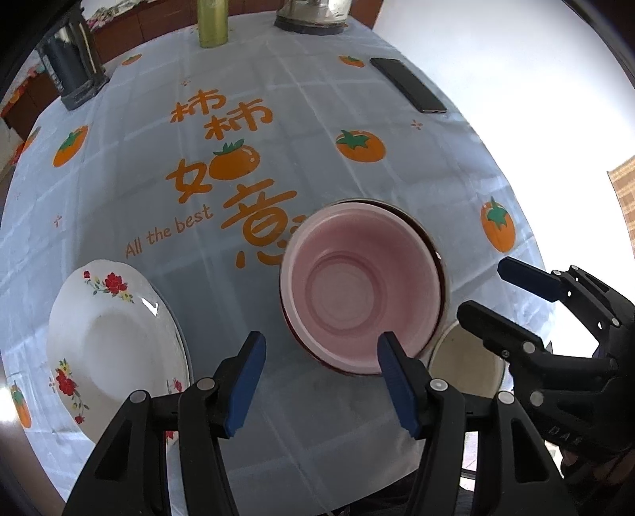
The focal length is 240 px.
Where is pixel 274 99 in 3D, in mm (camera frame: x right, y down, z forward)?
(-61, -232, 260)

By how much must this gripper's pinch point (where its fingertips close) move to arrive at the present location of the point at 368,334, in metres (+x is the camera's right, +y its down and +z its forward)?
(0.041, 0.015, 0.065)

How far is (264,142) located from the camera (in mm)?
242

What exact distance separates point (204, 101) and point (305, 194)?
0.704 ft

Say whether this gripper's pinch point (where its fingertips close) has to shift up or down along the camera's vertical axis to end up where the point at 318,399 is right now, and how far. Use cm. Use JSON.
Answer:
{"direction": "down", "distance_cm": 7.8}

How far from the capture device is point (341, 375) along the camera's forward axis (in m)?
0.205

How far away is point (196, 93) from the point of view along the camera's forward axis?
0.809ft

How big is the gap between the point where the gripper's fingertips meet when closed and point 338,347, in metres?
0.043

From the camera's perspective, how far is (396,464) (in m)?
0.192

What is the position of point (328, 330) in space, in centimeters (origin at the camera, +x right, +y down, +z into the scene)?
(0.7, 4.6, 19.1)

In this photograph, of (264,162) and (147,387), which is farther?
(264,162)

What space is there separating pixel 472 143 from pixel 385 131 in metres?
0.180

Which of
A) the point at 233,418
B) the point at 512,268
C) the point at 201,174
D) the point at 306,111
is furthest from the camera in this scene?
the point at 306,111

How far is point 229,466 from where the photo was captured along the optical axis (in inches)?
6.58

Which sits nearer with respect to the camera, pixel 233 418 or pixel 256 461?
pixel 233 418

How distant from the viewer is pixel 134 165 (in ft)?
0.692

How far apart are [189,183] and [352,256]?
7.21 inches

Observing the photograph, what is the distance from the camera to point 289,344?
20.4 cm

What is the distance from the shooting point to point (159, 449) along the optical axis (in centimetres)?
5.1

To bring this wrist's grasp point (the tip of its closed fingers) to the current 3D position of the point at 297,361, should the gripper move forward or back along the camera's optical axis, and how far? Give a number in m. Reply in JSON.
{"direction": "forward", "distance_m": 0.071}

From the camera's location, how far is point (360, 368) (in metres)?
0.144

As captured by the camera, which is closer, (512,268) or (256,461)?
(512,268)

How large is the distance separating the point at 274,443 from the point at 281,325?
114 millimetres

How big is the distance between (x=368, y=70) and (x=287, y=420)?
517 mm

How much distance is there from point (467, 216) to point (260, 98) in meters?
0.314

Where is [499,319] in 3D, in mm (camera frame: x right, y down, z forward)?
(95, 24, 102)

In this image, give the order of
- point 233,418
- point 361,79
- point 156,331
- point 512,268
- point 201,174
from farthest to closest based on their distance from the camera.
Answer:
1. point 361,79
2. point 201,174
3. point 156,331
4. point 512,268
5. point 233,418
